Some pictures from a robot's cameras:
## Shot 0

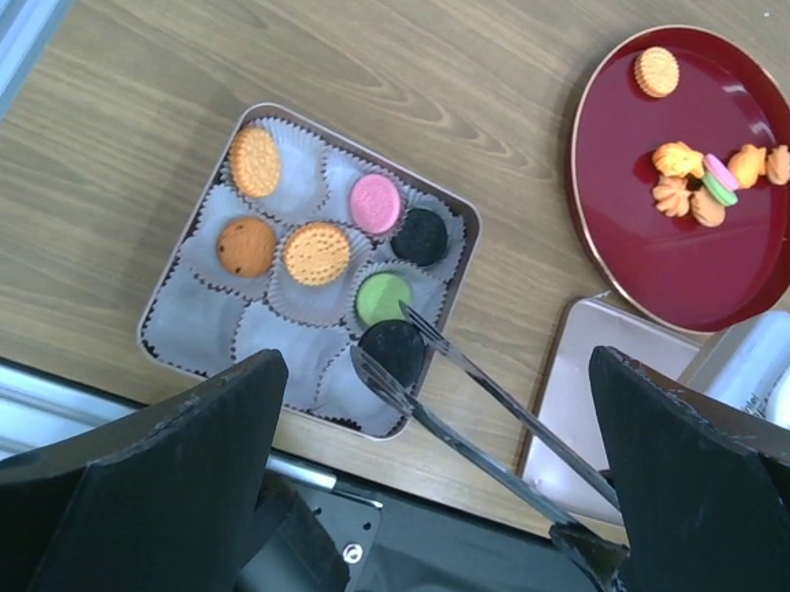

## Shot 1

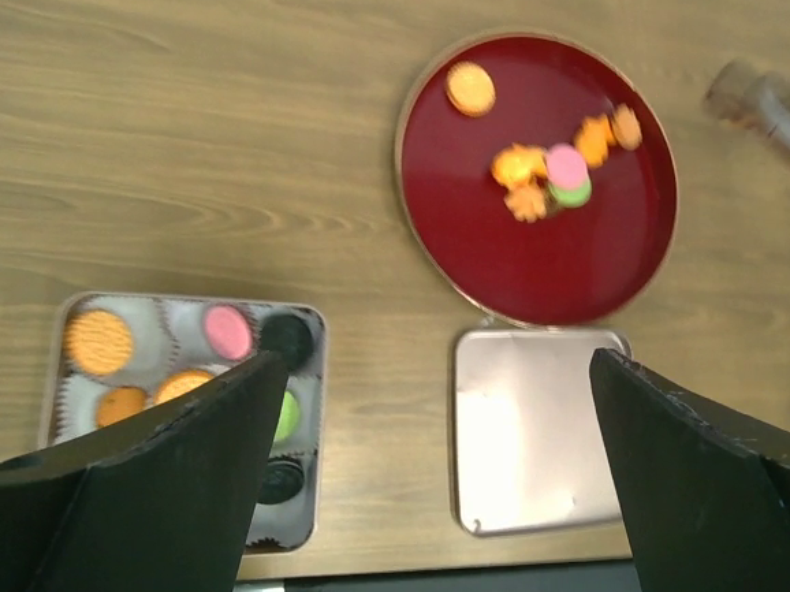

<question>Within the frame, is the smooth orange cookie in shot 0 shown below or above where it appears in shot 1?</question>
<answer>below</answer>
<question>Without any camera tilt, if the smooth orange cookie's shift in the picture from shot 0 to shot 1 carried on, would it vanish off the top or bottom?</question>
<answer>top</answer>
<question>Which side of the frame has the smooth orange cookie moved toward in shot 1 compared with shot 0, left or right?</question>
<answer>right</answer>
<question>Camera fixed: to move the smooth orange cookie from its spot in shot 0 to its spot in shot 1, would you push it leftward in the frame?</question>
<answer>no</answer>
